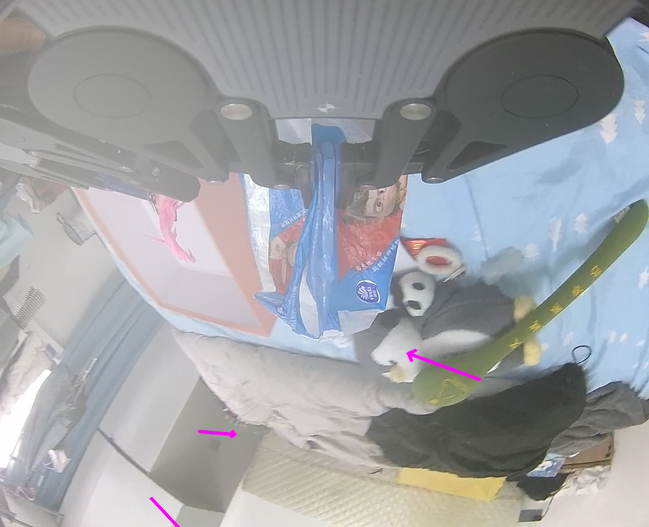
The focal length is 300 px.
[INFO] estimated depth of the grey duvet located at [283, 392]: 0.789 m
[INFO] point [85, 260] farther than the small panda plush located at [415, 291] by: 1.412 m
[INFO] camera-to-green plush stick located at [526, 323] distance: 0.328 m
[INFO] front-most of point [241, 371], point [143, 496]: point [241, 371]
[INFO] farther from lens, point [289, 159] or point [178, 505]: point [178, 505]
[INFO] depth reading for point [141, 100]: 0.049 m
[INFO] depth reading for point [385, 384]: 0.651 m
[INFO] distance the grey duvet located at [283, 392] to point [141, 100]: 0.830 m
